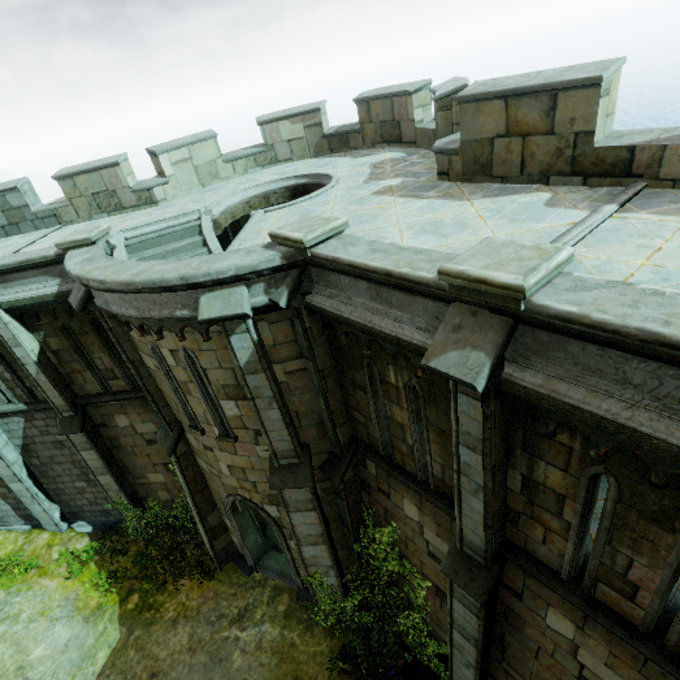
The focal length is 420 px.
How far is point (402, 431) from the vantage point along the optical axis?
24.5ft

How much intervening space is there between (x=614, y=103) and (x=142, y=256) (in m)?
9.98

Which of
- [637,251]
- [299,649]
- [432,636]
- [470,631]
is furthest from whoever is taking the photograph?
[299,649]

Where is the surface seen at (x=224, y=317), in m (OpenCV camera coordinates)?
(-1.90, -0.34, 6.78)

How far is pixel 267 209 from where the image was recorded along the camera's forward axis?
9.54m

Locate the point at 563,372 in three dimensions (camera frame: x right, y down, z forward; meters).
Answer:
(2.22, 0.33, 4.18)

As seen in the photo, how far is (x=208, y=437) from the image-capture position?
10.0m

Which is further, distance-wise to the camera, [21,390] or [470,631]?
[21,390]

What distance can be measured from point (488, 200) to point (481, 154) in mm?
1221

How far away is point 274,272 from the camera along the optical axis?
6759mm

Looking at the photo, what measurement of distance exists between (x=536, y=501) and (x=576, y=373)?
246cm

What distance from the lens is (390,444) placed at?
799 centimetres

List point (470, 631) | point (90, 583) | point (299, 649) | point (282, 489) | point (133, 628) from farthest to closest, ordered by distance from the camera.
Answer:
1. point (90, 583)
2. point (133, 628)
3. point (299, 649)
4. point (282, 489)
5. point (470, 631)

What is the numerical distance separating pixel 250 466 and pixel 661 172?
937 centimetres

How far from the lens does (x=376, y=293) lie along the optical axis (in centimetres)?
592

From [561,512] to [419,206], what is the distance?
5.37 m

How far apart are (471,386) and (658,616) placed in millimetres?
4048

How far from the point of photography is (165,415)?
10570 mm

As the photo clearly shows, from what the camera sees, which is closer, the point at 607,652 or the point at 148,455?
the point at 607,652

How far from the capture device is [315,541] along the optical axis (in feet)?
32.7

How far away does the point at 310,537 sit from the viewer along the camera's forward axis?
9.93 metres

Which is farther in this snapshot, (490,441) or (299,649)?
(299,649)

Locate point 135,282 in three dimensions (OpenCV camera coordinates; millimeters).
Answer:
(-3477, -955, 7053)
